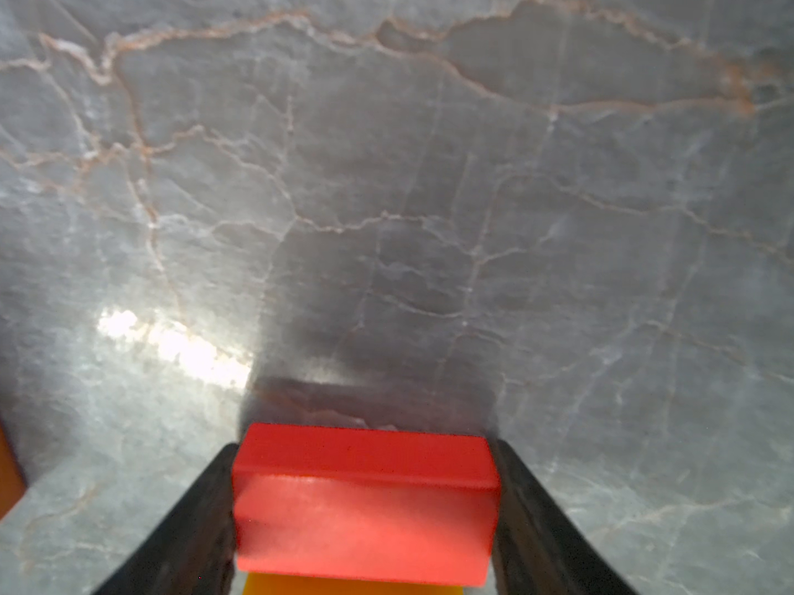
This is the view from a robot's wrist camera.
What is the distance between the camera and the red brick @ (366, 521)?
8.2 centimeters
